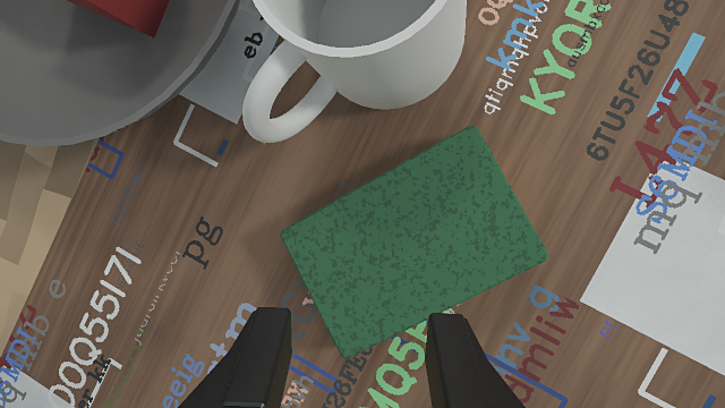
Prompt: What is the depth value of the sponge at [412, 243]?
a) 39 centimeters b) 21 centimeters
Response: b

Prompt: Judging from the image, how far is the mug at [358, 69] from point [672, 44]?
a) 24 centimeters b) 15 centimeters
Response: b

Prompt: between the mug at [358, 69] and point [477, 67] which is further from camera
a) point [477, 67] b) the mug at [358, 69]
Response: a

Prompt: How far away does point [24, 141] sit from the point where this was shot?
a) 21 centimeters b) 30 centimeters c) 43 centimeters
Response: a

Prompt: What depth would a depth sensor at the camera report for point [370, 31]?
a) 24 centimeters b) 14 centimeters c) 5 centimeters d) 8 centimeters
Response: a

